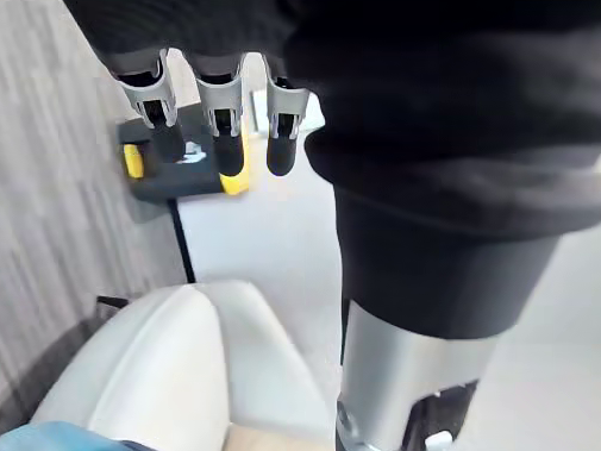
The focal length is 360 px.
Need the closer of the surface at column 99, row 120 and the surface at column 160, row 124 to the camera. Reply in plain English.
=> Pretty sure it's the surface at column 160, row 124.
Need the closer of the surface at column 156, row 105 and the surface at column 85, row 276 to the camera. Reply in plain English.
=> Pretty sure it's the surface at column 156, row 105.
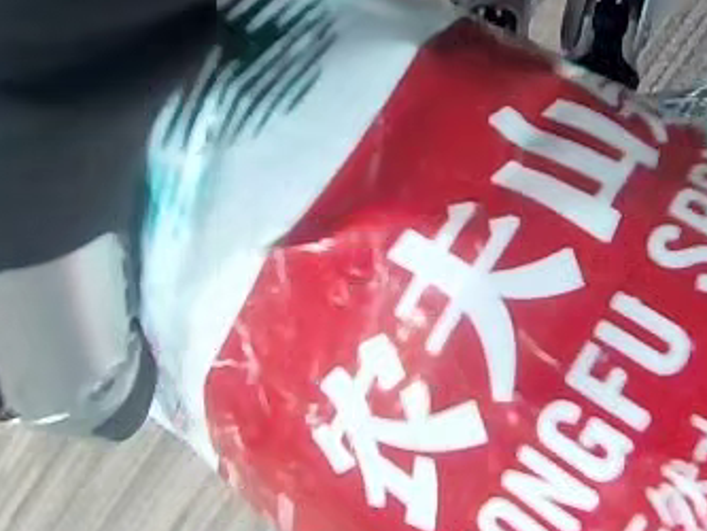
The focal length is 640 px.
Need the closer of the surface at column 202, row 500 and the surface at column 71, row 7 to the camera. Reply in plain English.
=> Pretty sure it's the surface at column 71, row 7.
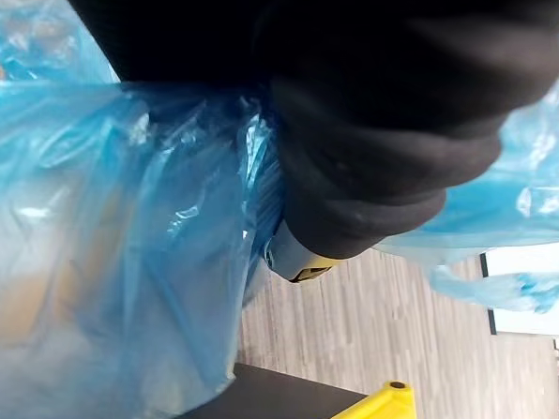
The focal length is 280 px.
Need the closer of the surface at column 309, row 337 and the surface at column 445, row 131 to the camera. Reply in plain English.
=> Pretty sure it's the surface at column 445, row 131.
